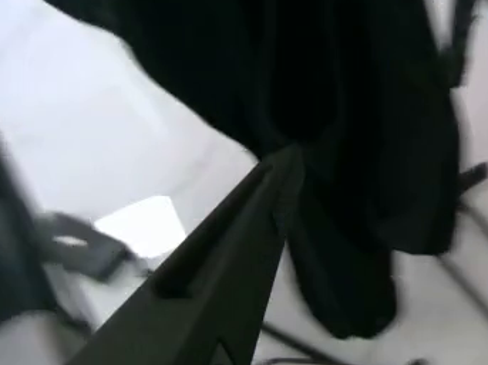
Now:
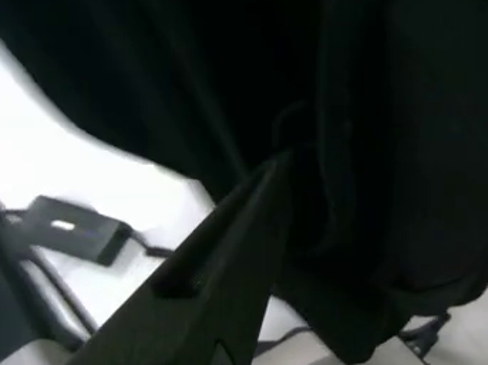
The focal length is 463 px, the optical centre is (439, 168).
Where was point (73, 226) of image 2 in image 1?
[78, 242]
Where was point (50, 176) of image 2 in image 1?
[65, 194]
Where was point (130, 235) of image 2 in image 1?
[126, 257]
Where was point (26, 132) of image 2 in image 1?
[51, 151]
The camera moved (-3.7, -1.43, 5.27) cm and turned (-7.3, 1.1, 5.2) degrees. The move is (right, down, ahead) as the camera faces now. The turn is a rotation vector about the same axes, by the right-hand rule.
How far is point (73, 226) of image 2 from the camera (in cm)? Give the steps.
In image 1: (78, 242)
Lens distortion: too large to triangulate
Estimated depth ≈ 96.4 cm
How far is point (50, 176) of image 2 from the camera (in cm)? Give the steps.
In image 1: (65, 194)
Lens distortion: too large to triangulate
Estimated depth ≈ 103.9 cm
